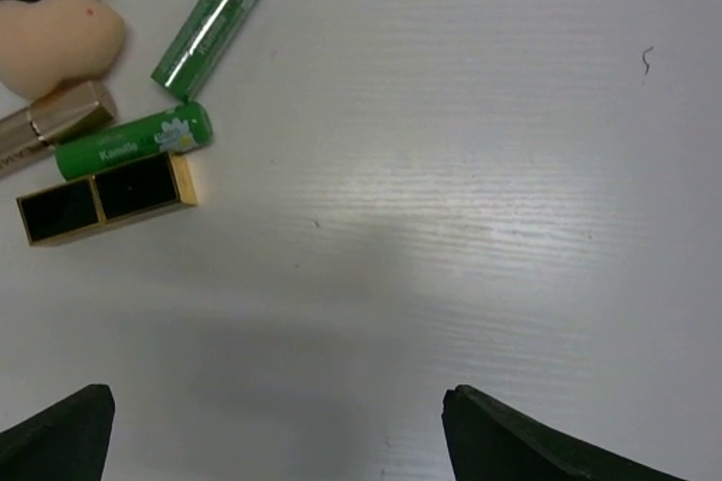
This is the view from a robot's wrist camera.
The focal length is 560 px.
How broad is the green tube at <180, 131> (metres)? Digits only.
0.015
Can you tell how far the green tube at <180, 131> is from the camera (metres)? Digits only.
0.234
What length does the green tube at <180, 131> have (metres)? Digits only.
0.069
